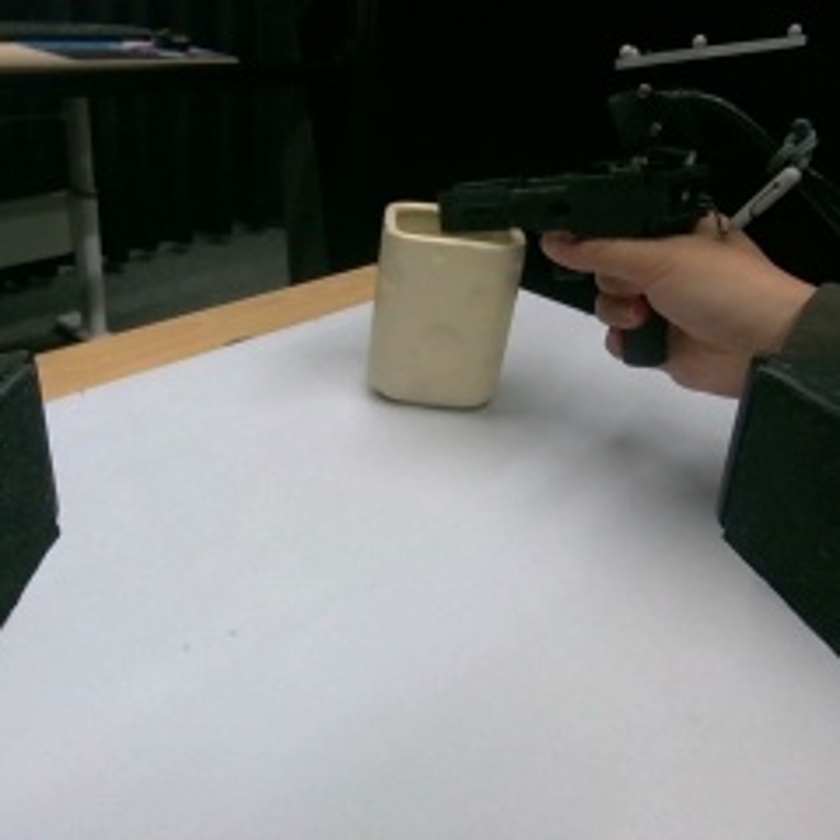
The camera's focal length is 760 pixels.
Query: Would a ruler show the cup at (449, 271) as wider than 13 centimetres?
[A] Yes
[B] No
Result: B
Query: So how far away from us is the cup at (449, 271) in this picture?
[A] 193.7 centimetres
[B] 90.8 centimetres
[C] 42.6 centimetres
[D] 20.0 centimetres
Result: C
